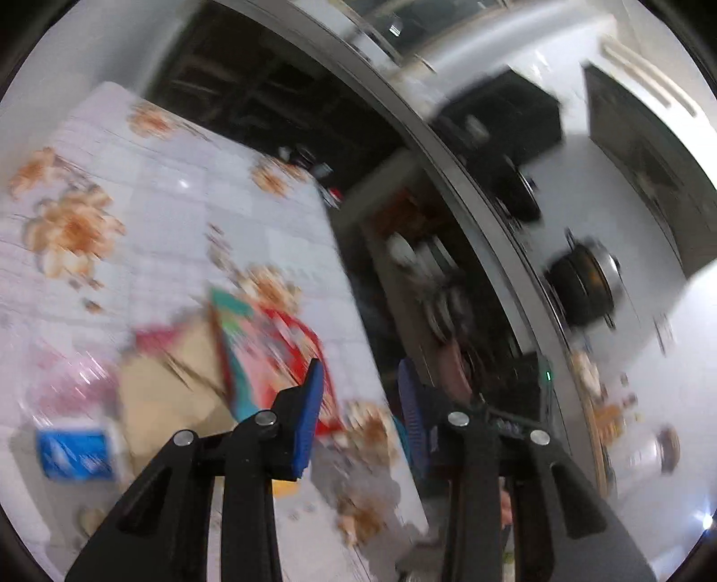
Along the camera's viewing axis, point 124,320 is 19.2 cm out.
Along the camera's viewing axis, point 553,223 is 96.3 cm out.
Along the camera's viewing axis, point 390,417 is 41.4 cm out.
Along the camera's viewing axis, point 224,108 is 92.3 cm out.
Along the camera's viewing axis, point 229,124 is 98.9 cm out.
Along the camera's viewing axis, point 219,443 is 7.0 cm out.
